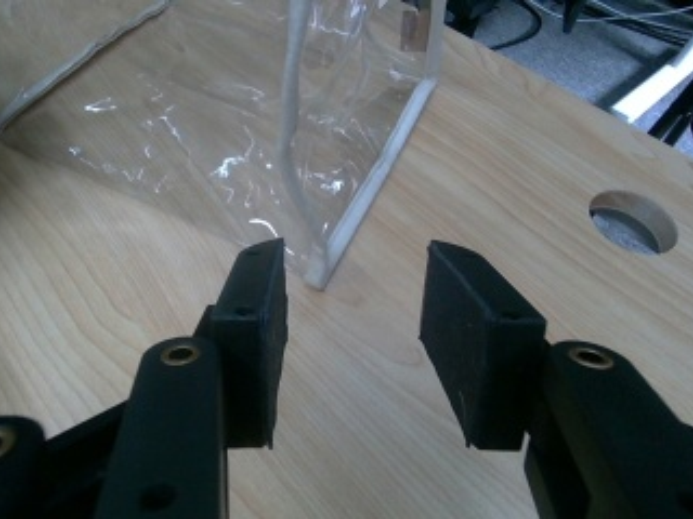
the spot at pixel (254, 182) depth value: 11.2 in
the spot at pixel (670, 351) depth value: 9.6 in
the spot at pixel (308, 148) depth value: 12.0 in
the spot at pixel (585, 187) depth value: 12.0 in
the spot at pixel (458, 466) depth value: 7.9 in
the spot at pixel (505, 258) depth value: 10.5 in
